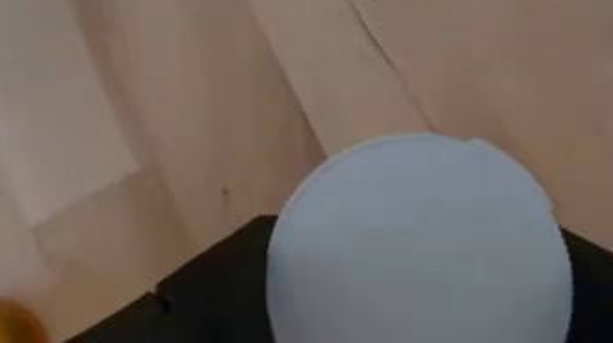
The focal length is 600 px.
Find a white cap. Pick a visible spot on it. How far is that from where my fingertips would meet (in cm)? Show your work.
Where the fingertips would meet: pixel (413, 253), depth ≈ 11.0 cm
White cap: pixel (420, 271), depth ≈ 8.0 cm
Forward = object depth - fingertip depth = 8.0 - 11.0 = -3.0 cm
Right of the fingertips ≈ -0.2 cm
Down from the fingertips ≈ -0.3 cm
Distance = √(forward² + right² + down²) = √((-3.0)² + (-0.2)² + (-0.3)²) = 3.0 cm
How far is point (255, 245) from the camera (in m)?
0.09
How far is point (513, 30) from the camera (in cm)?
15.3
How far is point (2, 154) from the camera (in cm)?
18.5
